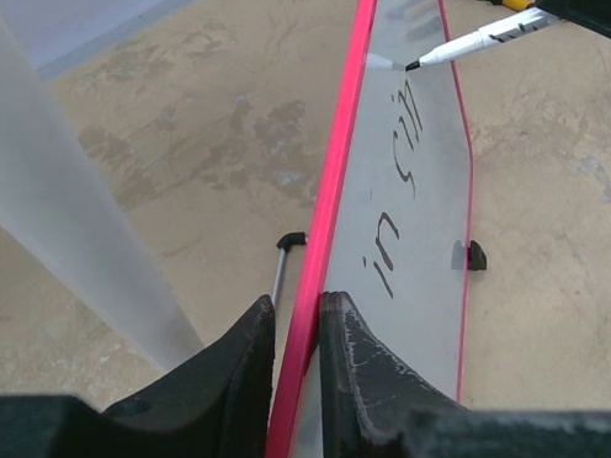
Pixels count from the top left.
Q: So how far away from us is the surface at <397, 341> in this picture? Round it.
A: 22 centimetres.
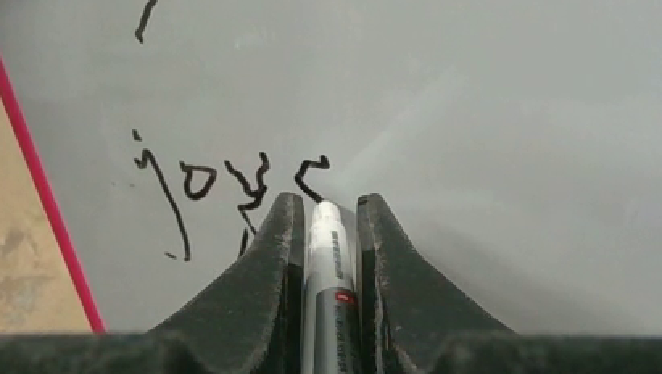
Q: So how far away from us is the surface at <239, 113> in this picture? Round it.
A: 21 centimetres.
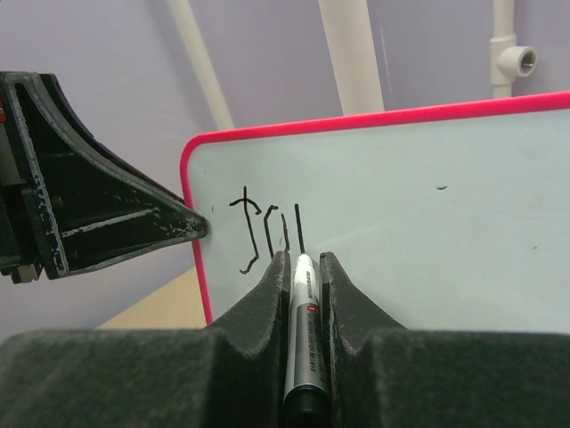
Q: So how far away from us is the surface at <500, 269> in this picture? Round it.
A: 16 centimetres.
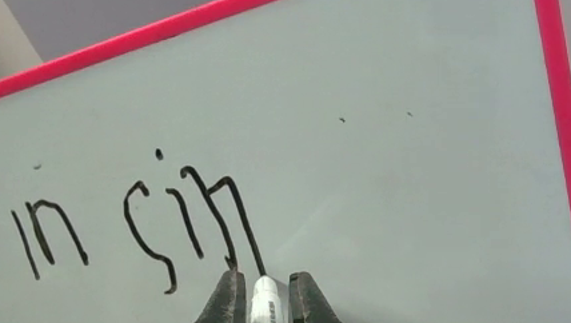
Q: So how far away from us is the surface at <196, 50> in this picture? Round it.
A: 19 centimetres.
